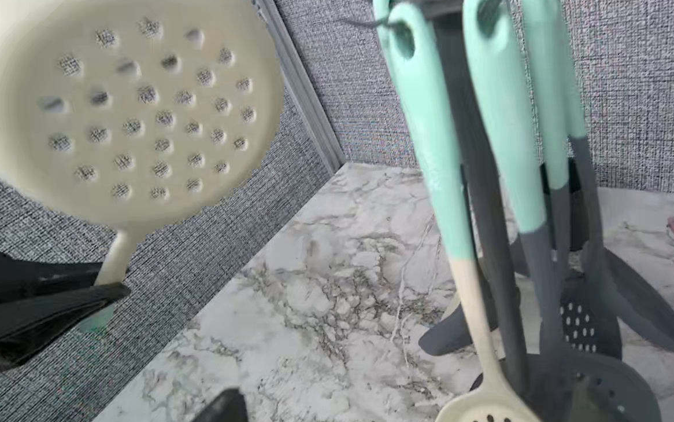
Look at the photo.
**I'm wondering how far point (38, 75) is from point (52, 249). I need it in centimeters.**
70 cm

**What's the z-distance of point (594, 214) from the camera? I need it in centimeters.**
23 cm

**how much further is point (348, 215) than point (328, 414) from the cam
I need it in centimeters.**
32 cm

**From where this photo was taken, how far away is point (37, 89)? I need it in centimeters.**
14 cm

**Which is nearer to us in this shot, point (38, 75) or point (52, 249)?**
Point (38, 75)

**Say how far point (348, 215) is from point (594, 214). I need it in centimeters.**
62 cm

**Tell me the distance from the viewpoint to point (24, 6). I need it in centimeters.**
13 cm

